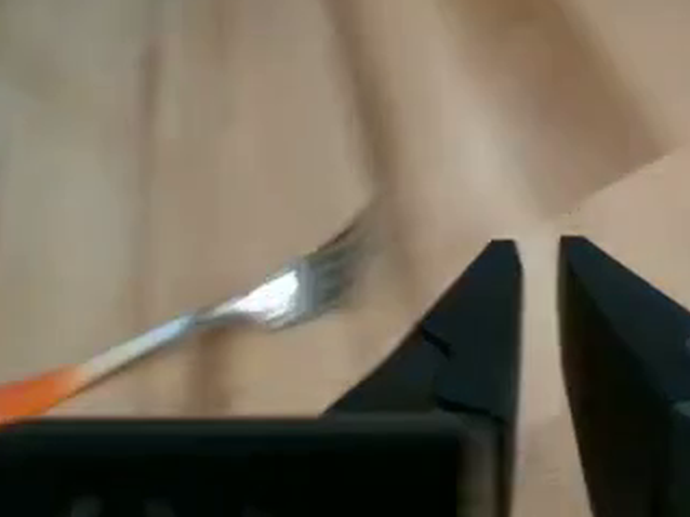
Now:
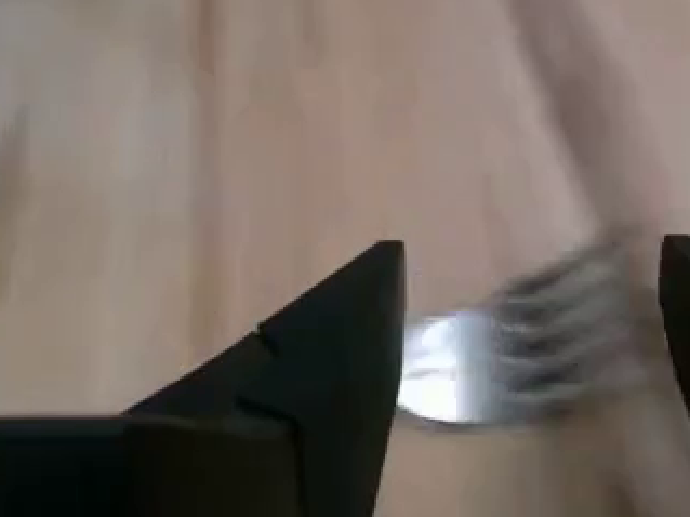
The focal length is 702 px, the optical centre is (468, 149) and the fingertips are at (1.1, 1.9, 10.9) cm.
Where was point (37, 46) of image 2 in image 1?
[6, 121]
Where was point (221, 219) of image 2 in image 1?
[151, 237]
